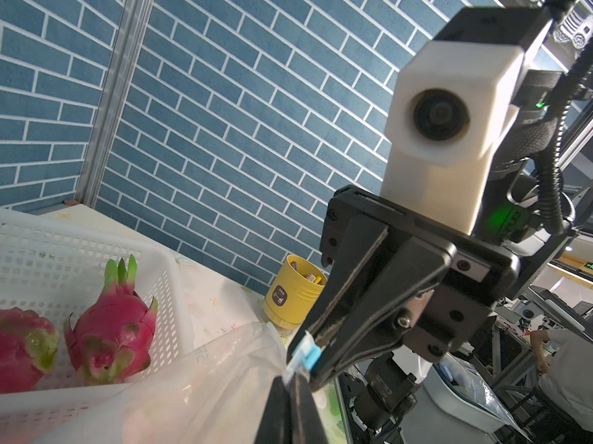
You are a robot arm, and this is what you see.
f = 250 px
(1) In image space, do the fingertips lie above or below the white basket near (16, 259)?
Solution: In the 2D image, the fingertips are below the white basket near (16, 259).
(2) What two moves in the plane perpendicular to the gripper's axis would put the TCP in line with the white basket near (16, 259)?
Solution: Move the gripper 36.6 cm to the left and 8.6 cm down.
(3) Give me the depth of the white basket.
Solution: Looks like 33.3 cm.
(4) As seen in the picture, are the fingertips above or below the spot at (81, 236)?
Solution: In the picture, the fingertips are below the spot at (81, 236).
